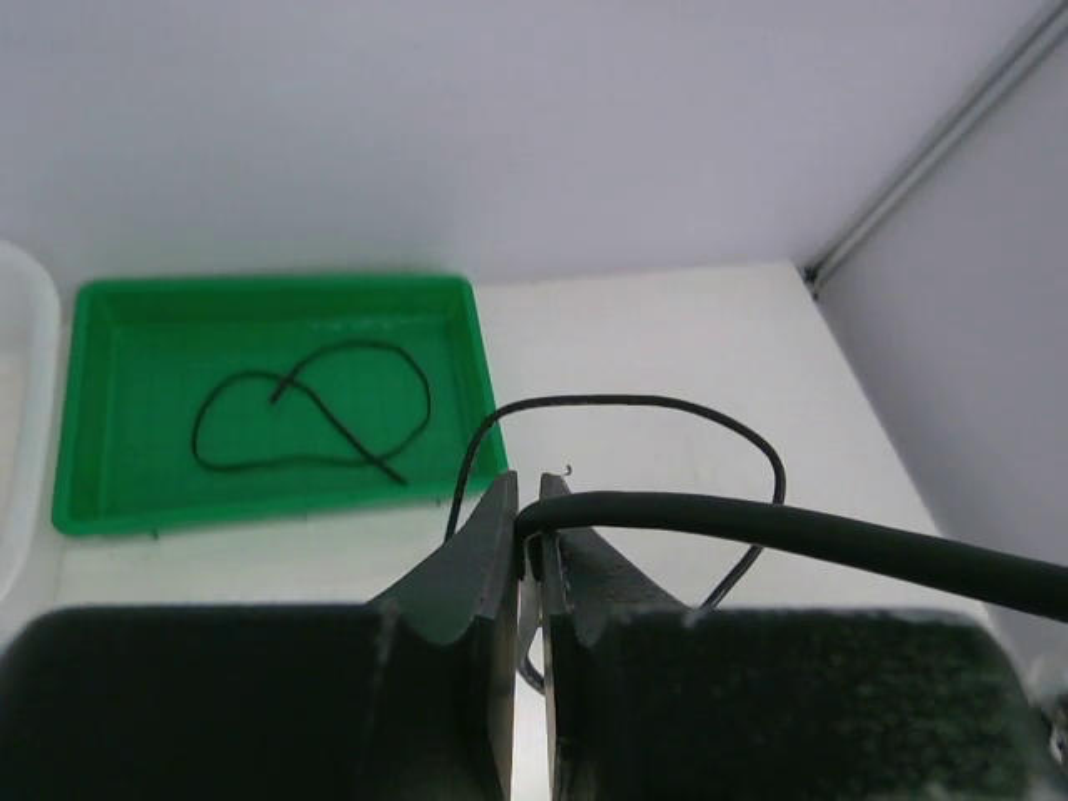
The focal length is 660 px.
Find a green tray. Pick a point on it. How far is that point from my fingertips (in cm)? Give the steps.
Where the fingertips would meet: at (530, 486), depth ≈ 14.9 cm
Green tray: at (157, 342), depth ≈ 65.2 cm
Ahead = object depth − fingertip depth = 65.2 − 14.9 = 50.3 cm
Right of the fingertips ≈ -38.0 cm
Down from the fingertips ≈ -8.5 cm
Distance = √(ahead² + right² + down²) = √(50.3² + (-38.0)² + (-8.5)²) = 63.6 cm
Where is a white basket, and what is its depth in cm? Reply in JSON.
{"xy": [30, 426], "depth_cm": 45.1}
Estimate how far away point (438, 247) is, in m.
0.71
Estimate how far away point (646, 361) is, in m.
0.80
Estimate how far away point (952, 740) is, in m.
0.03
